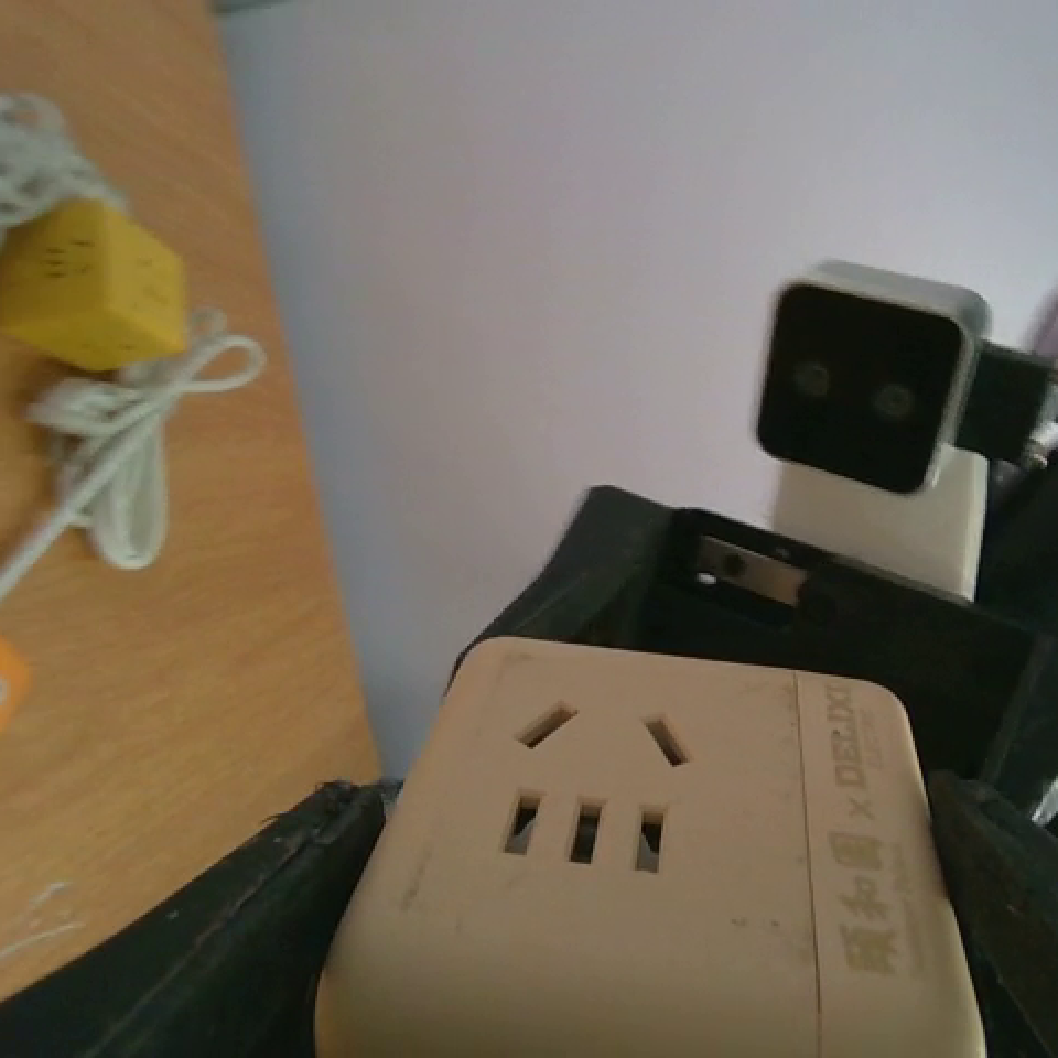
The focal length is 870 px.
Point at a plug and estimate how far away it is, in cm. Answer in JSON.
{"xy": [89, 287], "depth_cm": 40.3}
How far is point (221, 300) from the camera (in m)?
0.624
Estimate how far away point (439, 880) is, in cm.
7.6
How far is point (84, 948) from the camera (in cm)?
38.8
